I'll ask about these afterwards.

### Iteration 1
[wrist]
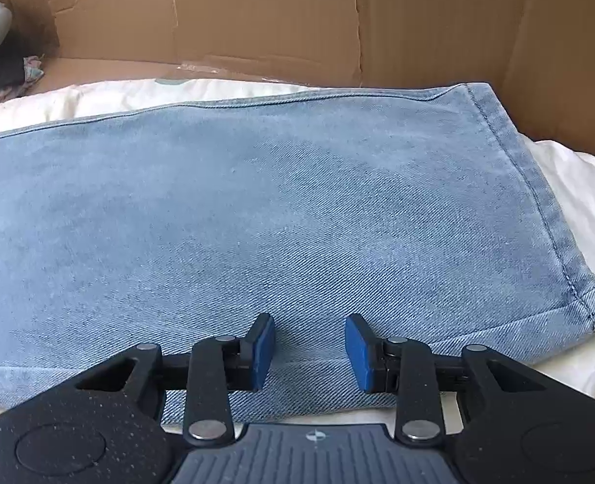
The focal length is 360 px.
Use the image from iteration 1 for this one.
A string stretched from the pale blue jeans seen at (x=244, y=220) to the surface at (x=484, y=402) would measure 6 in.

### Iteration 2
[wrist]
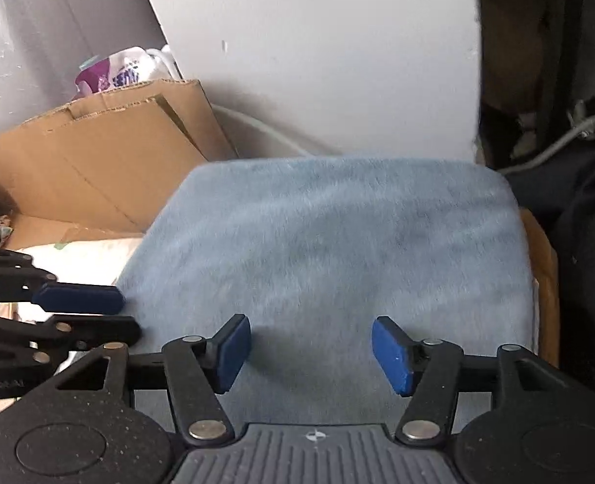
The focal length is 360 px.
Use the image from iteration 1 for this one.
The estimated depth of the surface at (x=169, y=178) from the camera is 9 in.
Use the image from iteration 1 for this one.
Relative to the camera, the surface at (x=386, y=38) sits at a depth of 9 in.
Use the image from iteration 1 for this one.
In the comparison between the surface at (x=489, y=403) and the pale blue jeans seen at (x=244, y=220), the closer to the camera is the surface at (x=489, y=403).
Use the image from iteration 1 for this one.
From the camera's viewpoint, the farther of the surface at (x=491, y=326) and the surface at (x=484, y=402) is the surface at (x=491, y=326).
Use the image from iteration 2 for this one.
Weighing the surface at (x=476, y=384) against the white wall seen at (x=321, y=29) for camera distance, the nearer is the surface at (x=476, y=384).
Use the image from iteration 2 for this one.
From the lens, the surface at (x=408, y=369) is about 3 in away.
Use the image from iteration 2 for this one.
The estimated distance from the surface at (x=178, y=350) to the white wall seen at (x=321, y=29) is 9 in.
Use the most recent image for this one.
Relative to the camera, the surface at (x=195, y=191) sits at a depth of 8 in.
